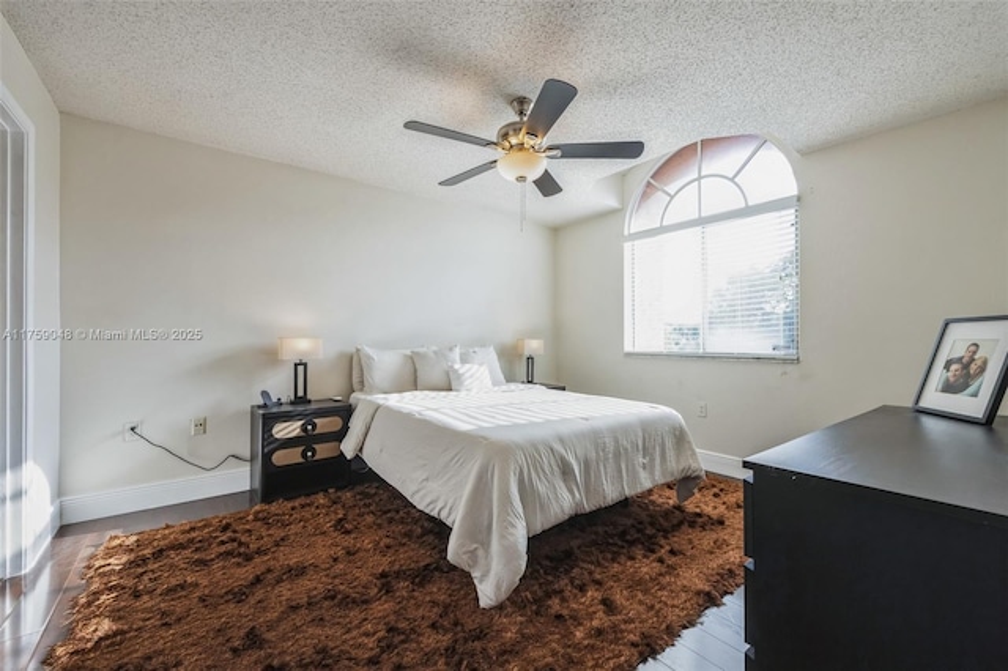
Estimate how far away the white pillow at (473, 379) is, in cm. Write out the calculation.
Endpoints: (449, 379), (490, 375)
Physical span ≈ 35.1 cm
Apparent span = sqrt((490 - 449)^2 + (379 - 375)^2) = 41 px
Focal length ≈ 420 px
Depth = focal length * physical span / apparent span = 420 * 35.1 / 41 = 359.6 cm
